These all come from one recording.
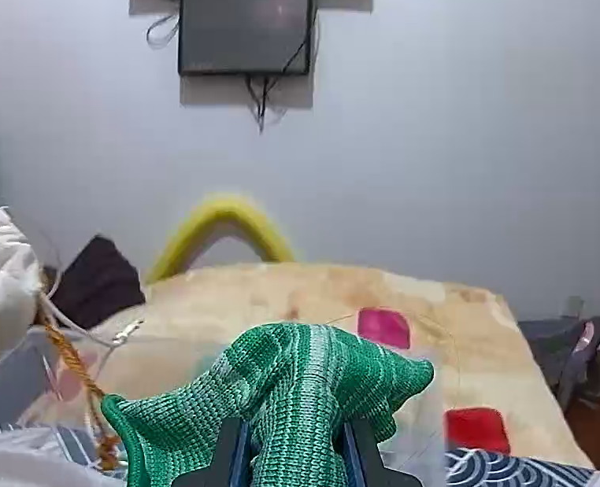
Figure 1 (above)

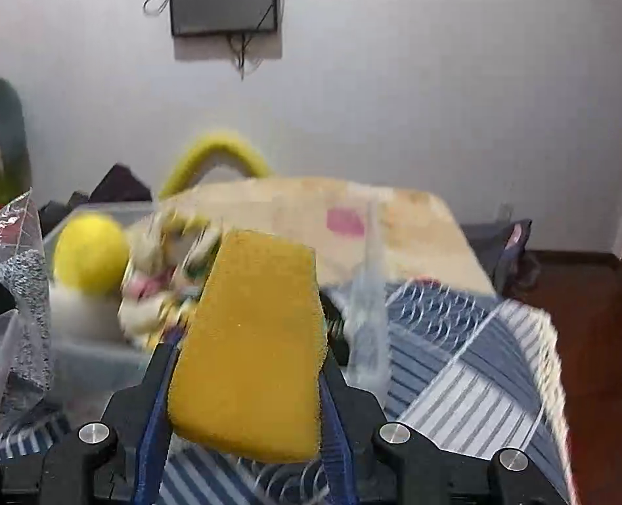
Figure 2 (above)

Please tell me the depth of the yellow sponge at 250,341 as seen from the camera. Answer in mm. 100
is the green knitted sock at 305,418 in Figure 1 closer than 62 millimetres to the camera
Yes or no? no
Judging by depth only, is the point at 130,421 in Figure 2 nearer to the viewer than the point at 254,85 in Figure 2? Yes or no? yes
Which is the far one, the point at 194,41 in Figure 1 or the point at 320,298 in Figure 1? point at 194,41 in Figure 1
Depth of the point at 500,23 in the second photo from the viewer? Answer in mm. 1344
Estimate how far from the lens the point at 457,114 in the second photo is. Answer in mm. 1527
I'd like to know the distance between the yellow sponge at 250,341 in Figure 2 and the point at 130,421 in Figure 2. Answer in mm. 37
